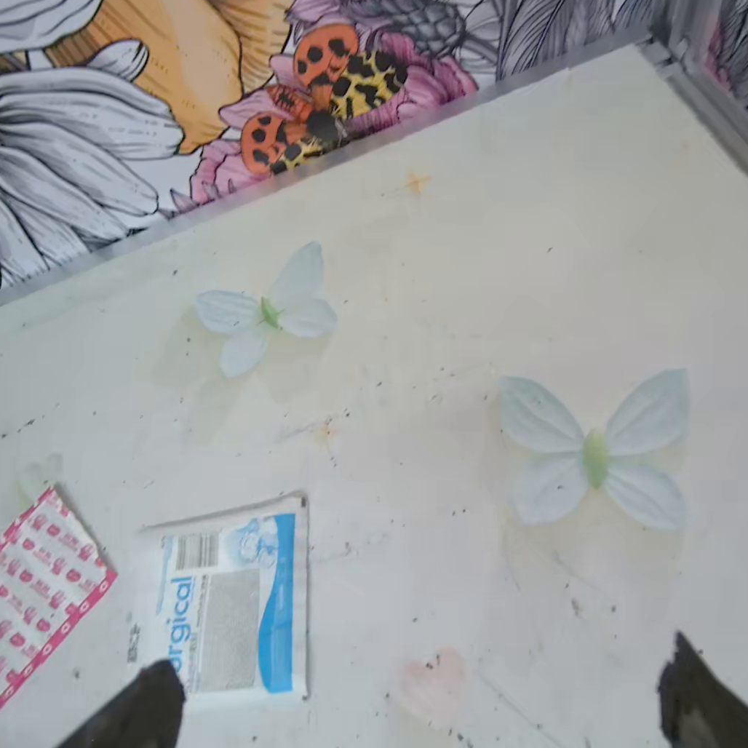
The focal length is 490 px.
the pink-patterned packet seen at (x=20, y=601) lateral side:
Left.
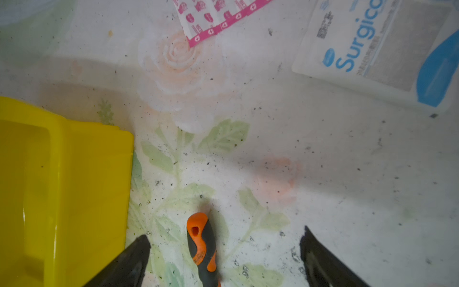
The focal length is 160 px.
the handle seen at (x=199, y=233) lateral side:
Left.
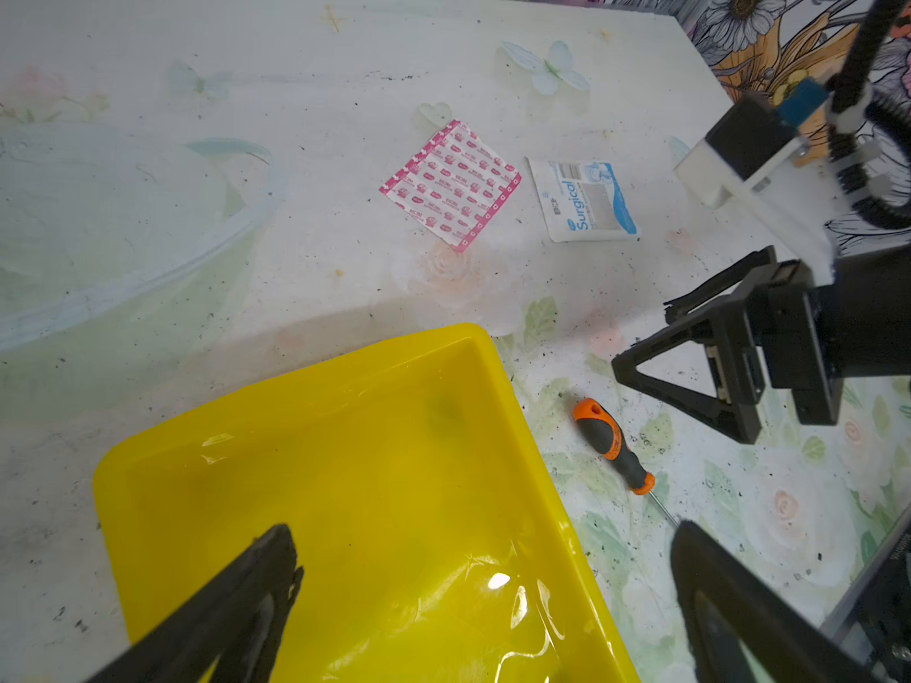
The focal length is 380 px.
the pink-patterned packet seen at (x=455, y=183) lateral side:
Left.
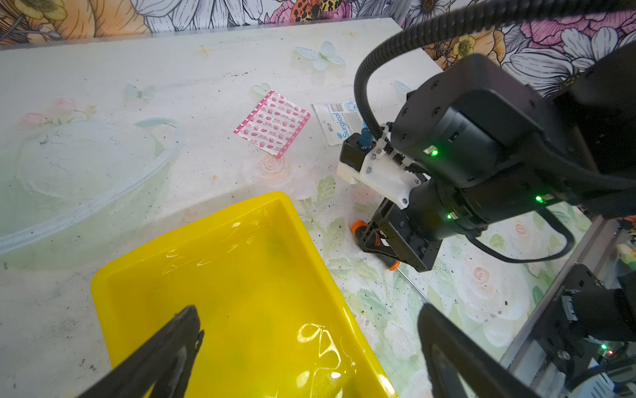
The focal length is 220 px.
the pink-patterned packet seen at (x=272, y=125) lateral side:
Left.
